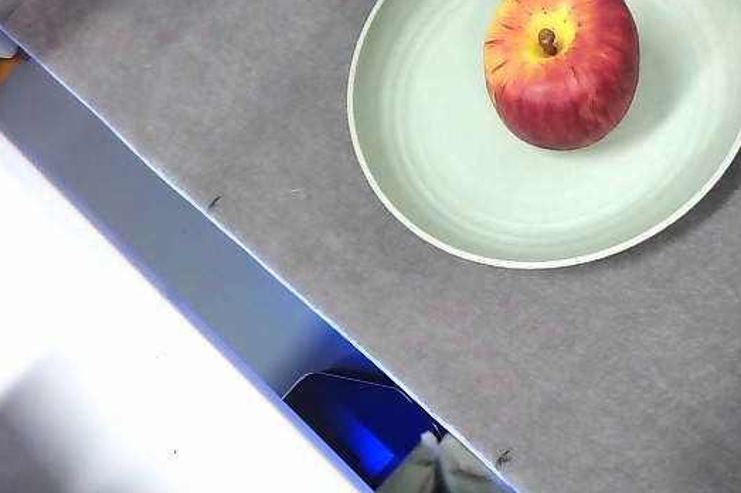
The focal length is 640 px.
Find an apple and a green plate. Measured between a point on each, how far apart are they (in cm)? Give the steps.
Apple: at (561, 53), depth ≈ 27.3 cm
Green plate: at (495, 200), depth ≈ 33.5 cm
Gap across the image ≈ 5.4 cm
Depth gap = 33.5 − 27.3 = 6.2 cm
Straight-line distance = √(gap across the image² + depth gap²) = √(5.4² + 6.2²) = 8.2 cm
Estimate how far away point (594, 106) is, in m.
0.28
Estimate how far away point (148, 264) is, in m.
0.38
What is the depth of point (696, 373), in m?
0.30
